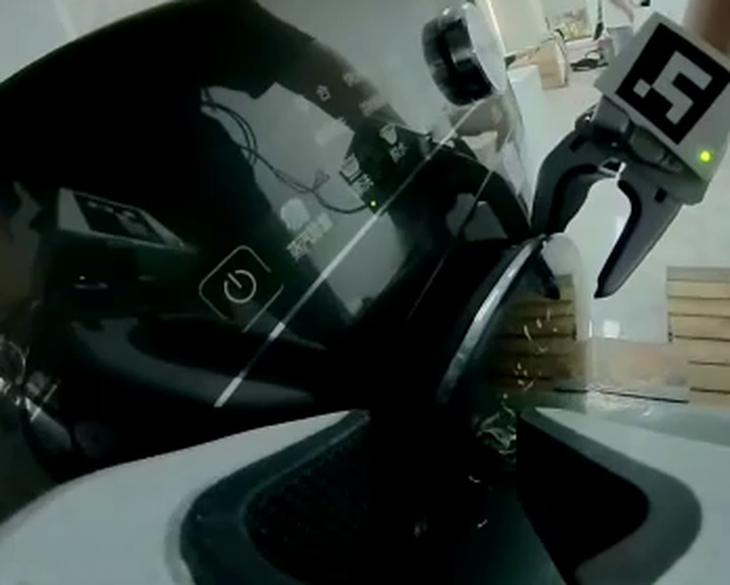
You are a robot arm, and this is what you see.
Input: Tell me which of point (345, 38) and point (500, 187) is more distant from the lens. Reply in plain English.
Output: point (500, 187)
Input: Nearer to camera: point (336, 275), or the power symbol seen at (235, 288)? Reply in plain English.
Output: The power symbol seen at (235, 288) is closer.
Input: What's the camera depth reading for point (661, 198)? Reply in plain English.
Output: Looks like 151 mm.
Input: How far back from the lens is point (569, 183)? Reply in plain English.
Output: It's roughly 205 mm from the lens.
